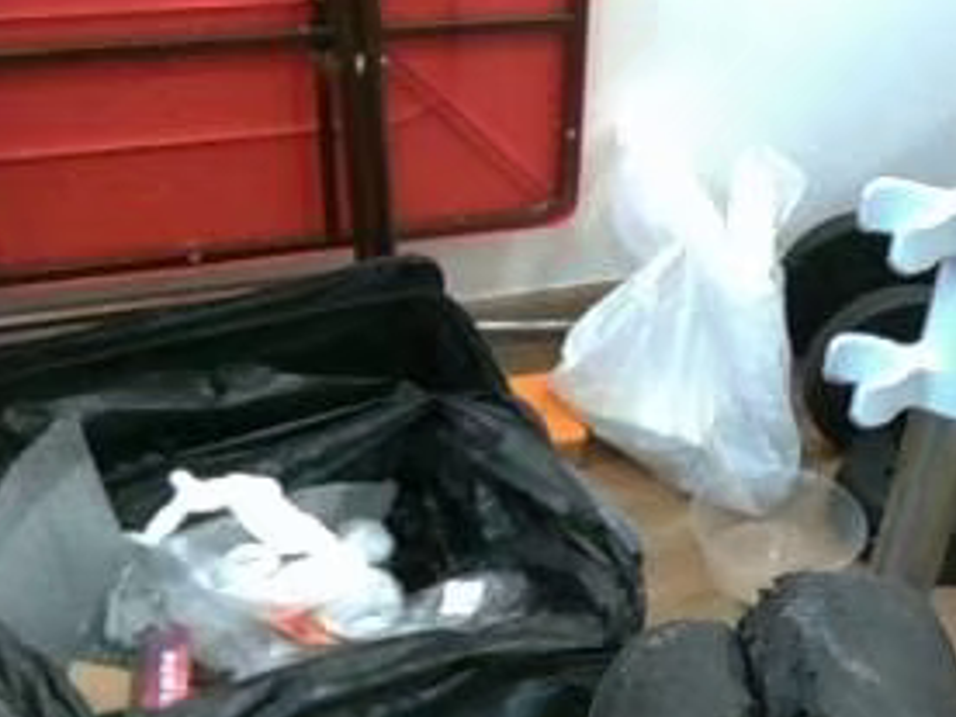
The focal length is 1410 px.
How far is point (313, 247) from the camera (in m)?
1.366
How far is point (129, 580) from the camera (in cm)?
101.9
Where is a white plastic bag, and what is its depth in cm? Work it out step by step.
Location: (677, 361)
Opposite edges: (669, 481), (704, 188)
Size in pixels = √((704 − 669)² + (481 − 188)²) = 295 px
Real size ≈ 29.4 cm
Distance from the camera = focal length × real size ÷ size in pixels = 1410 × 29.4 ÷ 295 = 140.5 cm
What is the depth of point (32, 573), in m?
0.932
